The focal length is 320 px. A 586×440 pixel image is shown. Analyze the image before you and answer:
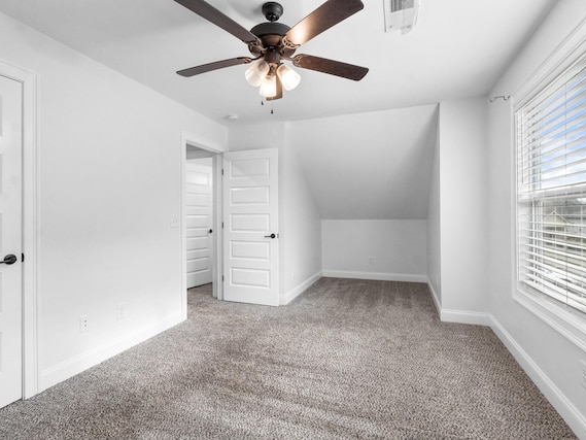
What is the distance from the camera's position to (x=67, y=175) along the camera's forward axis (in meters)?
2.27

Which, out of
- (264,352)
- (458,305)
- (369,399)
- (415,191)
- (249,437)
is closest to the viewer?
(249,437)

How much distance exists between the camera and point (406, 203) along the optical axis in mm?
5312

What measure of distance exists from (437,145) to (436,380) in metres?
2.68

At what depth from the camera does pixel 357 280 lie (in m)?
5.71

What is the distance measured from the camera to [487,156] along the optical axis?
11.1ft

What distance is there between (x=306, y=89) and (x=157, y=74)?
1387mm

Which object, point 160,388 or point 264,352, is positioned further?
point 264,352

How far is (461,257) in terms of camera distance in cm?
351

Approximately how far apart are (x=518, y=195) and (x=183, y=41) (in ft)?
9.32

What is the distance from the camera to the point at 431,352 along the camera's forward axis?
109 inches

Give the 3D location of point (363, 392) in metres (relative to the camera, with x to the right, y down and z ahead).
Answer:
(0.46, 1.15, 2.14)

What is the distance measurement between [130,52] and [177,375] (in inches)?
97.1

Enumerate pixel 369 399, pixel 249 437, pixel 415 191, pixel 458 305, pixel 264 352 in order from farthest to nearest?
pixel 415 191 → pixel 458 305 → pixel 264 352 → pixel 369 399 → pixel 249 437

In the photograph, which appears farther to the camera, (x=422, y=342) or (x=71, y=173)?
(x=422, y=342)

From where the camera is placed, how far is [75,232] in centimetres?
232

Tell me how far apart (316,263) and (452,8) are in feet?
14.3

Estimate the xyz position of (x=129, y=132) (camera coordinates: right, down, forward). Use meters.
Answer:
(-1.49, -0.79, 2.80)

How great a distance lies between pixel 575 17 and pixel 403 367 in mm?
2445

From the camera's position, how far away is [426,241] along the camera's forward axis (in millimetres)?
5528

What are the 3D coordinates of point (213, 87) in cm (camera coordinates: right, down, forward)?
(-77, -128, 301)

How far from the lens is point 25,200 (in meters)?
2.00
